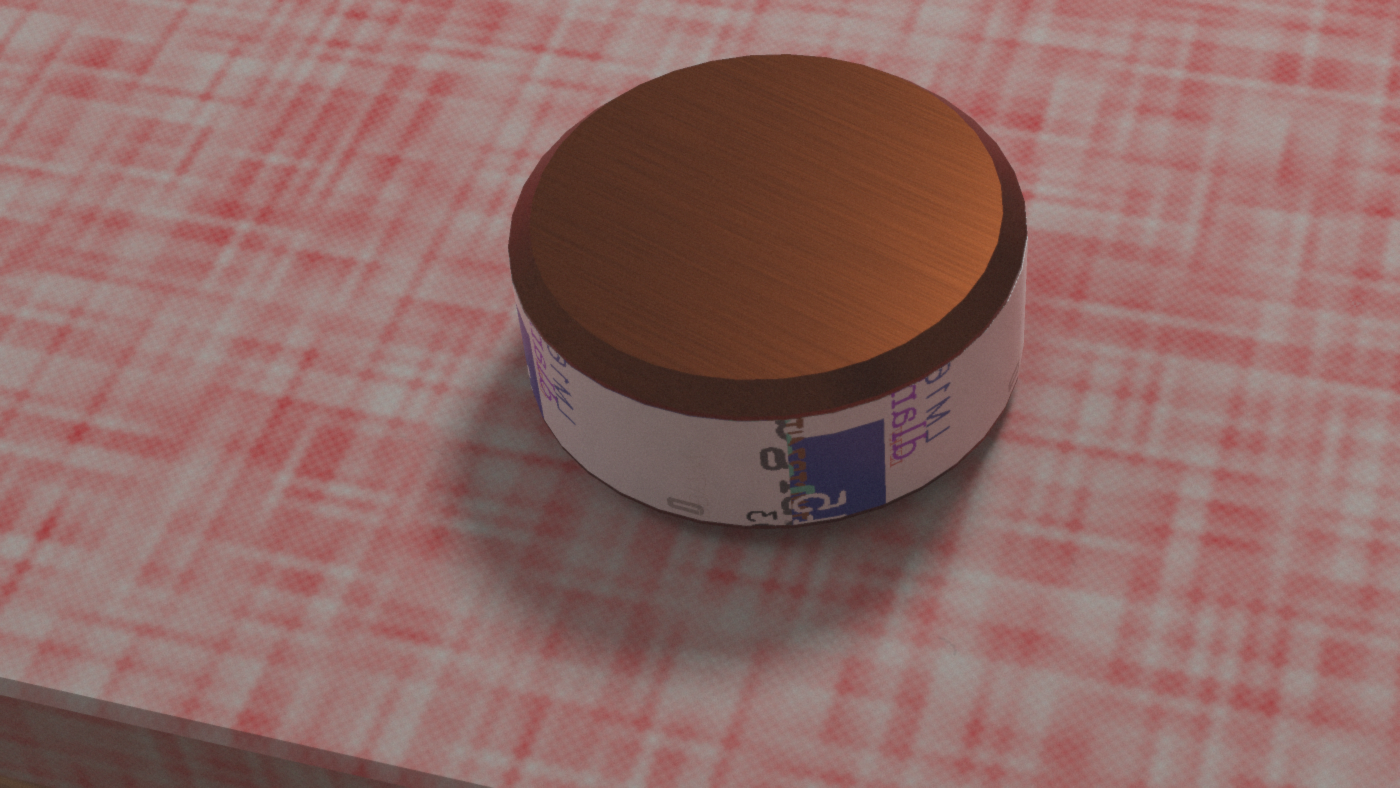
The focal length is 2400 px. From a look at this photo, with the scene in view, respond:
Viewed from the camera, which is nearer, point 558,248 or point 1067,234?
point 558,248

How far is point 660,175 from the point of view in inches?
15.66

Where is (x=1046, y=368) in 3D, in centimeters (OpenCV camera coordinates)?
(5.9, -0.4, 41.0)

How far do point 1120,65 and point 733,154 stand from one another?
10.0 centimetres

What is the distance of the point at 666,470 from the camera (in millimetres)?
380

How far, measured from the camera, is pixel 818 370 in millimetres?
365

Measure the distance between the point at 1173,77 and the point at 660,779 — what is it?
181 millimetres

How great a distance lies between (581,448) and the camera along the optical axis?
392 millimetres

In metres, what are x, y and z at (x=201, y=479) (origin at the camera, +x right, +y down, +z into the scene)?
(-0.084, 0.014, 0.407)

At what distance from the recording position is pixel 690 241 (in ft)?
1.268

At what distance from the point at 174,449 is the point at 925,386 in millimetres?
132

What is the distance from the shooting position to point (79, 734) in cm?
38.3

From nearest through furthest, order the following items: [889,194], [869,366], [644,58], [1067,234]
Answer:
[869,366] < [889,194] < [1067,234] < [644,58]

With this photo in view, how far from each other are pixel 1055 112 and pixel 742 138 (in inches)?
3.14

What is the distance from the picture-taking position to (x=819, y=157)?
1.305 ft

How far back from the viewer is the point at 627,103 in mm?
411

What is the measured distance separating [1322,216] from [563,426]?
0.470 feet

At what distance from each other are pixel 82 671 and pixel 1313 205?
0.748ft

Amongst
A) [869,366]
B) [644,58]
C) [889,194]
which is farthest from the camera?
[644,58]

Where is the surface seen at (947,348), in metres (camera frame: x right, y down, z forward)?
(0.038, -0.007, 0.371)

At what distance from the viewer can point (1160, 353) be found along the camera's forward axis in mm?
410

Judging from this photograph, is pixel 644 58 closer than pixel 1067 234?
No
